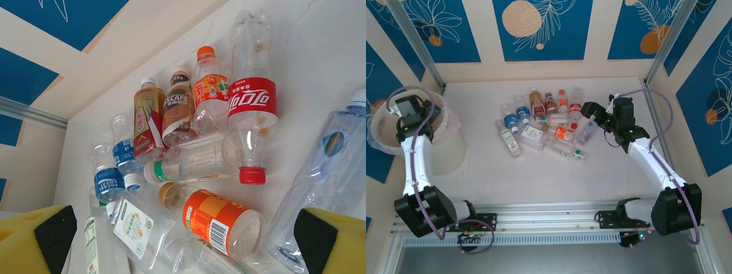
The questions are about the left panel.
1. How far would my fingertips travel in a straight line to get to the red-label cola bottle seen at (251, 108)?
7.9 in
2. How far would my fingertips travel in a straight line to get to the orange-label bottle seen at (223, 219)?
6.7 in
